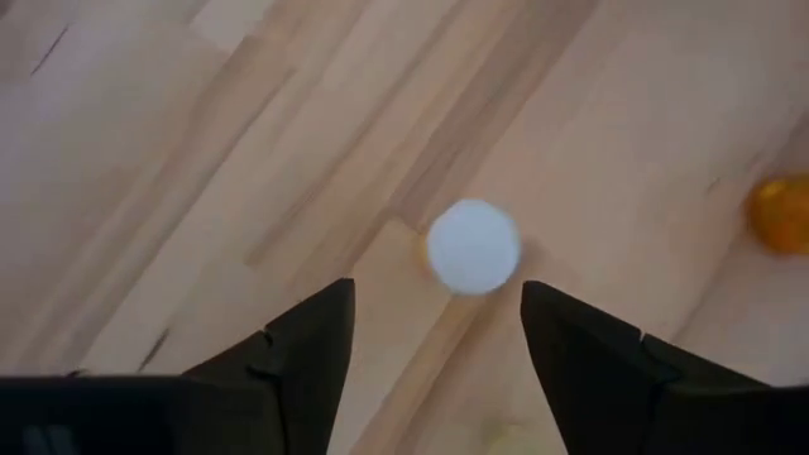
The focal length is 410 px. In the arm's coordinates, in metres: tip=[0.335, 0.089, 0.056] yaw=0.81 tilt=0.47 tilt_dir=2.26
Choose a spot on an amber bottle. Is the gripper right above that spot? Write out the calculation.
Amber bottle: at (781, 211)
Where the gripper would land: (422, 295)
Offset right in the image ≈ 0.153 m
Offset up in the image ≈ 0.035 m
Image right, in the arm's axes = (cos(yaw), sin(yaw)) = (cos(0.81), sin(0.81)) = (0.689, 0.724)
Image up, in the arm's axes = (-sin(yaw), cos(yaw)) = (-0.724, 0.689)
Move = offset right * image right + offset up * image up = 0.153 * (0.689, 0.724) + 0.035 * (-0.724, 0.689) = (0.080, 0.135) m
Goal = tip + move = (0.335, 0.089) + (0.080, 0.135) = (0.415, 0.224) m
Length of the move = sqrt(0.080^2 + 0.135^2) = 0.157 m
Lined up (within 0.02 m)? 0.157 >= 0.02, so no
